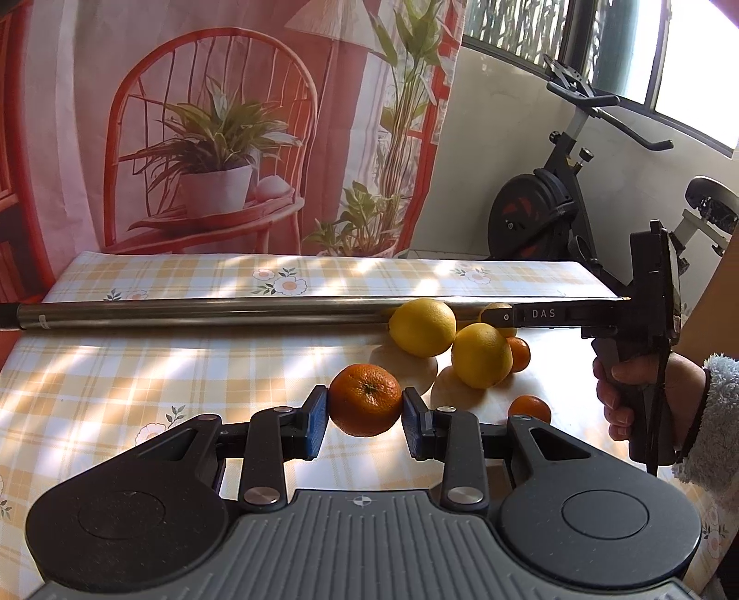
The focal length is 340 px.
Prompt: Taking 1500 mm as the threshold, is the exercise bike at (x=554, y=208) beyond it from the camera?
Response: no

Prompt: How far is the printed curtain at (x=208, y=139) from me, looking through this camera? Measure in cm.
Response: 46.5

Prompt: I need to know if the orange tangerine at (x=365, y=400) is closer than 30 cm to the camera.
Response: yes

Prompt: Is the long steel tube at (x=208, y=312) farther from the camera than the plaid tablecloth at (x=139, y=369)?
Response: yes

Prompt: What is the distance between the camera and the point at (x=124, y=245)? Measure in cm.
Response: 45.7

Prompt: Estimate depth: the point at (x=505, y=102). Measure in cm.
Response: 120.9

